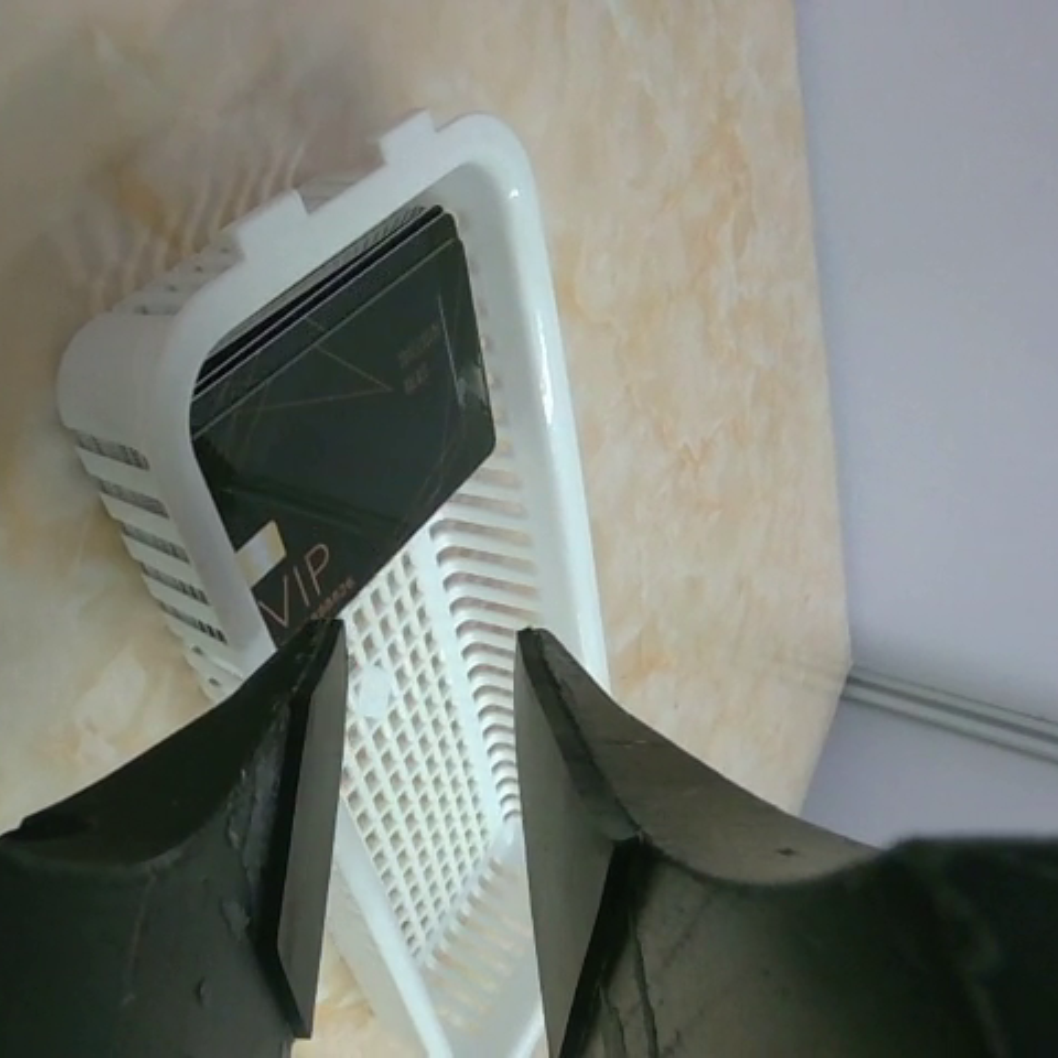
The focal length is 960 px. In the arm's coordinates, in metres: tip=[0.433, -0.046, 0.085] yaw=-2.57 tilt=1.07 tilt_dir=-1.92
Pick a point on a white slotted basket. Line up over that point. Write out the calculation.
White slotted basket: pixel (488, 574)
Where the gripper would land: (209, 589)
Error right in the picture: about 0.104 m
Error up in the picture: about -0.028 m
Picture right, in the arm's axes = (cos(yaw), sin(yaw)) = (cos(-2.57), sin(-2.57)) = (-0.841, -0.541)
Picture up, in the arm's axes = (-sin(yaw), cos(yaw)) = (0.541, -0.841)
Move = error right * picture right + error up * picture up = 0.104 * (-0.841, -0.541) + (-0.028) * (0.541, -0.841) = (-0.103, -0.033) m
Goal = tip + move = (0.433, -0.046) + (-0.103, -0.033) = (0.330, -0.079) m
Distance to move = sqrt((-0.103)^2 + (-0.033)^2) = 0.108 m
Lined up already (within 0.02 m)? 0.108 >= 0.02, so no
